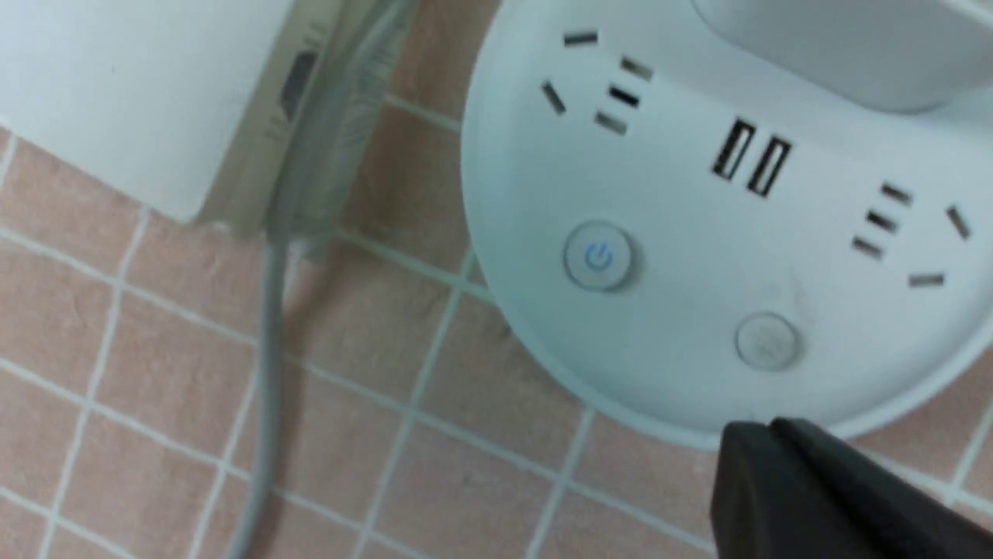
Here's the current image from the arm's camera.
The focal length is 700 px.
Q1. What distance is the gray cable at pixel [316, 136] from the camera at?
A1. 18.5 centimetres

